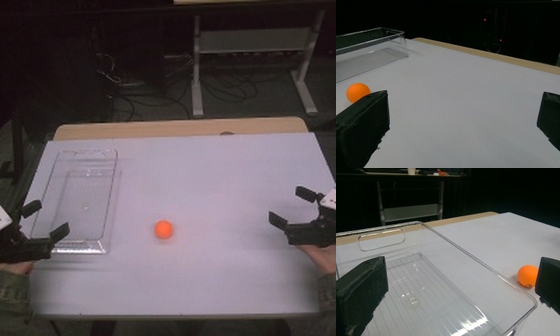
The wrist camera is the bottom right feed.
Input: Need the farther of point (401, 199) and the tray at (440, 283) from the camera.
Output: Point (401, 199) sits farther back.
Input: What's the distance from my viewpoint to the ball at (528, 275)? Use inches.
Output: It's roughly 10.6 inches from the lens.
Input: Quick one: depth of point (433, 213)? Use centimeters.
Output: It's about 202.6 centimeters away.
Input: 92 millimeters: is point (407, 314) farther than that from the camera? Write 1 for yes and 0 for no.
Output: 1
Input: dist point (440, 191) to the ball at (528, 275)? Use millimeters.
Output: That's roughly 1803 millimeters.
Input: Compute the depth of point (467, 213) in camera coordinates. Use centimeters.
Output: Approximately 154.3 centimeters.
